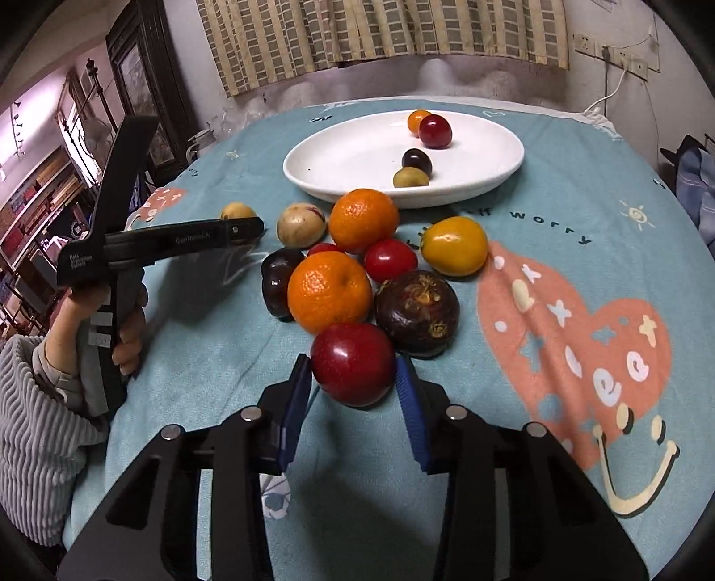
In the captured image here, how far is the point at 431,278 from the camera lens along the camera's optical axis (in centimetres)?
14.1

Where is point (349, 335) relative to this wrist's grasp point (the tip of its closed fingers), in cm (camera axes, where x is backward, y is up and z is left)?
(1.5, 1.8, 0.3)

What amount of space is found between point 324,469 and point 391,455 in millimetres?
31

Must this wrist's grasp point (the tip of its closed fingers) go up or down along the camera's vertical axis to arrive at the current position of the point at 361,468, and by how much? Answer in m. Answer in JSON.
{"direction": "down", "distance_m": 0.042}

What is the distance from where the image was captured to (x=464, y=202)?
21.2 centimetres

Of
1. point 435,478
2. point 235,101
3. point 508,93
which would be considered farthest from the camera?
point 235,101

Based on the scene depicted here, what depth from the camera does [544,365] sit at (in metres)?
0.110

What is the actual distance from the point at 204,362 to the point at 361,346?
0.378 feet

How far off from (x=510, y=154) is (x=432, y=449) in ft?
0.876

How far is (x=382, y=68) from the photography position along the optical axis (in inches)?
31.31

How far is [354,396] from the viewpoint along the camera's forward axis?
0.361 ft

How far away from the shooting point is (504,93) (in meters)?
0.690

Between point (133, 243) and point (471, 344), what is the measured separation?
19.4cm

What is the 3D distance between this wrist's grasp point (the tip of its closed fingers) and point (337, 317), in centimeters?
2.6

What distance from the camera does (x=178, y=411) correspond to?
135mm

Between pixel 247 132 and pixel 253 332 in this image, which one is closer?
pixel 253 332

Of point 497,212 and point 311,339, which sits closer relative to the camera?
point 311,339

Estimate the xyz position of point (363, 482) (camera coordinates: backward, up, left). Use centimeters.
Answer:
(-9.9, -8.3, -0.4)

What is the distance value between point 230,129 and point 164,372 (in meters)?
1.184

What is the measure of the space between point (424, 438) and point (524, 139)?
384 mm

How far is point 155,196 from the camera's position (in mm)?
404

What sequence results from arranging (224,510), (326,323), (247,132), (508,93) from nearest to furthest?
(224,510) → (326,323) → (247,132) → (508,93)

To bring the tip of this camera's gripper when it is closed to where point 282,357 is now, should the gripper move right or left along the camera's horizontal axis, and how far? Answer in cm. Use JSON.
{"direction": "left", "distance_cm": 4.2}

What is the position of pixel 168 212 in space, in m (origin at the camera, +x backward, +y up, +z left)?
(-0.341, 0.122, 0.286)

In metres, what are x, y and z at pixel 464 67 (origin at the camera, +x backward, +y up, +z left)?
(-0.679, 0.807, -0.396)

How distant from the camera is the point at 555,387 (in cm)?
9.9

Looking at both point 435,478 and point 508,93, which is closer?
point 435,478
